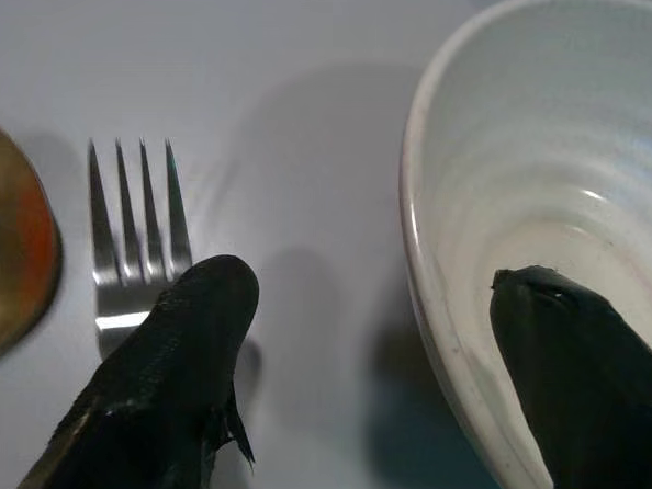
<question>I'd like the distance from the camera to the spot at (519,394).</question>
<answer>3.3 in</answer>
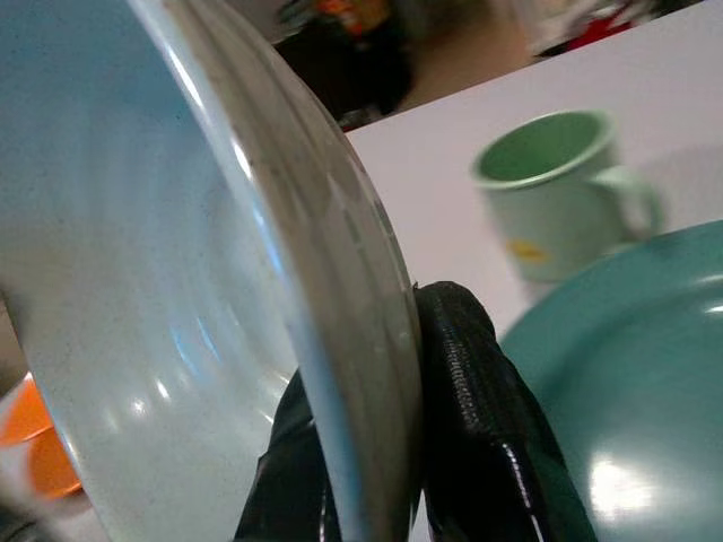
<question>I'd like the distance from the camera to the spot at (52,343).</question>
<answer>6.1 in</answer>
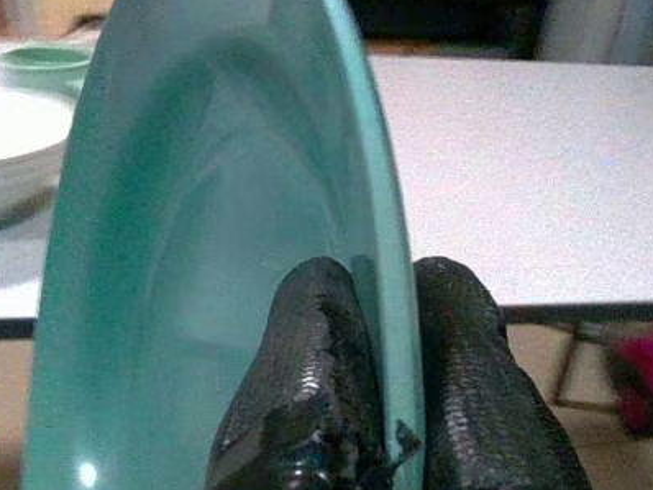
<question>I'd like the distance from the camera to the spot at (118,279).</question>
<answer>7.8 in</answer>
